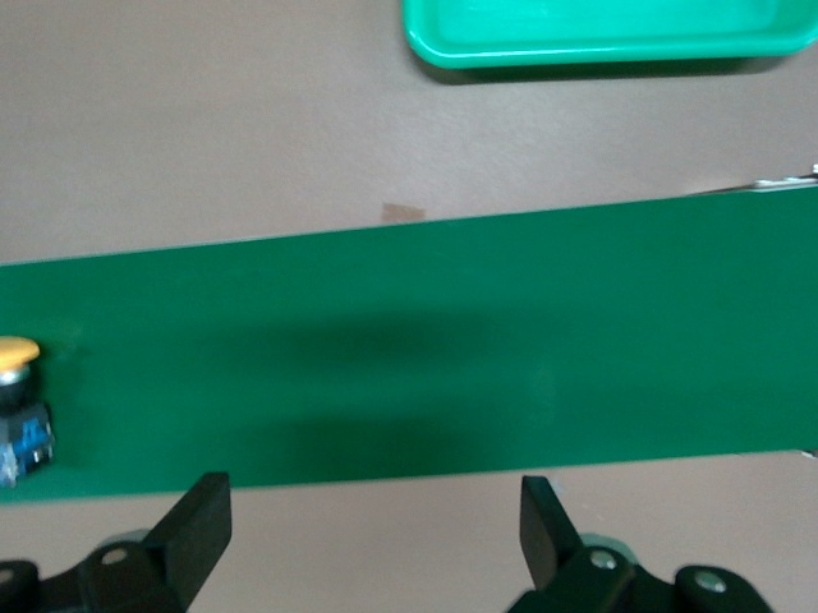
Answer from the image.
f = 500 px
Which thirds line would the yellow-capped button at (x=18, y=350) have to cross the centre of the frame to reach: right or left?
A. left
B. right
B.

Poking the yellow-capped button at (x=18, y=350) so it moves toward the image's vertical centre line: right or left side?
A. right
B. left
B.

